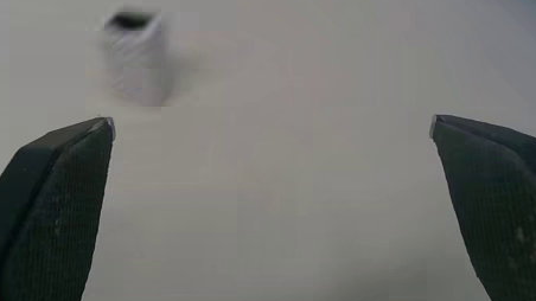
the coupler span across = 2.2 centimeters
est. length of the coupler = 3.7 centimeters
camera depth of the coupler = 16.5 centimeters
